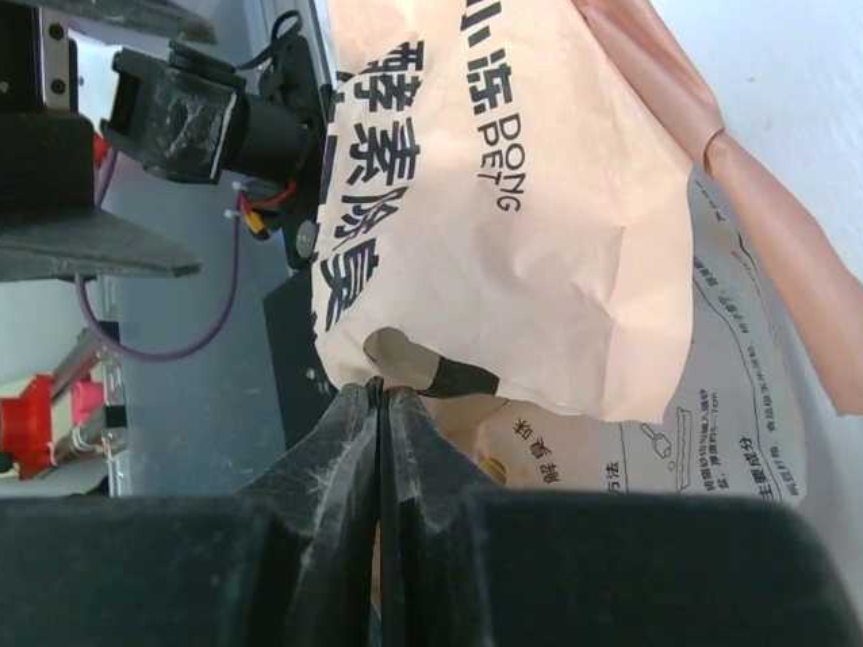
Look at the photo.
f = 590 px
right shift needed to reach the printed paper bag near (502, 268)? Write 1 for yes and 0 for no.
1
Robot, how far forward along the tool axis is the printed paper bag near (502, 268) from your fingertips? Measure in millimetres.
13
